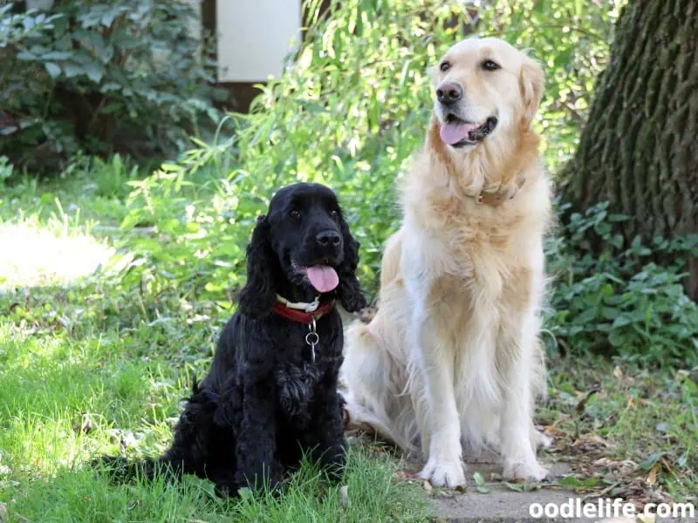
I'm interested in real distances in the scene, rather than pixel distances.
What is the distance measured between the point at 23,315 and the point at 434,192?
269 centimetres

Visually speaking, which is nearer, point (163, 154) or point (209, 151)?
point (209, 151)

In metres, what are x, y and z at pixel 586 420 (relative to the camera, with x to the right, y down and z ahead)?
(1.11, 0.75, 3.95)

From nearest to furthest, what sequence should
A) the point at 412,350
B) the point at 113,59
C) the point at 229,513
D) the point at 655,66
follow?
the point at 229,513, the point at 412,350, the point at 655,66, the point at 113,59

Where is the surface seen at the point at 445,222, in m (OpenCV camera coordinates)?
(0.38, -0.15, 3.31)

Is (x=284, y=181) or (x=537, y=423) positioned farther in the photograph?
(x=284, y=181)

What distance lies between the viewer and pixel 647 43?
4.71 meters

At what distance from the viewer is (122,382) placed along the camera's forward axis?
150 inches

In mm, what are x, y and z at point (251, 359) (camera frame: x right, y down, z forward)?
(-331, 334, 2873)

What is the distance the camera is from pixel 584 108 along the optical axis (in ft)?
20.6

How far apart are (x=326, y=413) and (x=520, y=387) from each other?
2.87 ft

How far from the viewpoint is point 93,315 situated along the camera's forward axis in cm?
476

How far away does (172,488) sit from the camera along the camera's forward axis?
2.75 metres

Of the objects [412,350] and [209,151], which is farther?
[209,151]

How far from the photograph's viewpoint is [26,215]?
7.03 meters

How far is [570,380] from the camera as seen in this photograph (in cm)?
448

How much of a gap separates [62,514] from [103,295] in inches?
106

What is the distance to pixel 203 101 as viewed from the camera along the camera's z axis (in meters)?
9.90

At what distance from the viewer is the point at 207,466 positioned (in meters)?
3.04

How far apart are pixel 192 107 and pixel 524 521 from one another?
7636mm

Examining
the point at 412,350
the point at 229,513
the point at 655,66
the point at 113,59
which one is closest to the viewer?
the point at 229,513

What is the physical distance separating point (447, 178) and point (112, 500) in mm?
1724

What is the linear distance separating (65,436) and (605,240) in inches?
125
